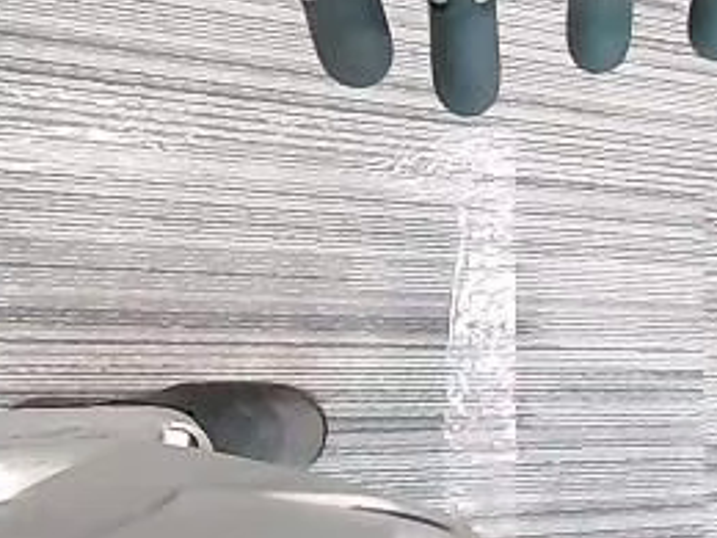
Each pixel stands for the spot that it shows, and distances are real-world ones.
distance from the point at (x=78, y=489) to the point at (x=324, y=42) is roughly 9.9 cm
From the look of it, the point at (x=78, y=489) is 18.1 cm from the camera.
Of the point at (x=324, y=42) and the point at (x=478, y=351), the one farther from the camera is the point at (x=478, y=351).
The point at (x=288, y=453) has a depth from the camera of 53.8 cm.
The distance of the point at (x=478, y=351) from the point at (x=288, y=453) is about 14.0 cm.
From the look of it, the point at (x=486, y=222) is 58.3 cm from the camera.
